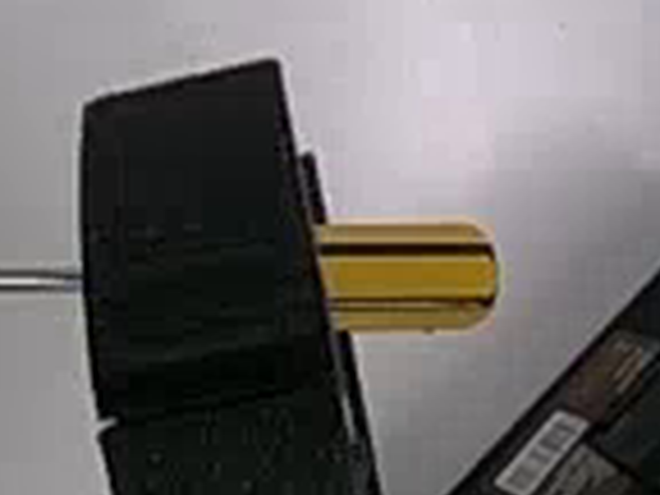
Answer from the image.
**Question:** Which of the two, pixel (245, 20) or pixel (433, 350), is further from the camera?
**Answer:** My answer is pixel (433, 350).

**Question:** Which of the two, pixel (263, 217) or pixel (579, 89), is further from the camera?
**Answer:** My answer is pixel (579, 89).

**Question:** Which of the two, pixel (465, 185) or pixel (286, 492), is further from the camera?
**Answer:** My answer is pixel (465, 185).

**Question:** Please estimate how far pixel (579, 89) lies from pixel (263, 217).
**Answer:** About 378 millimetres, straight-line.

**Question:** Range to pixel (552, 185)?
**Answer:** Depth: 458 millimetres.

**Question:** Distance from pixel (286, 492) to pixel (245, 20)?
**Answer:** The distance is about 262 millimetres.

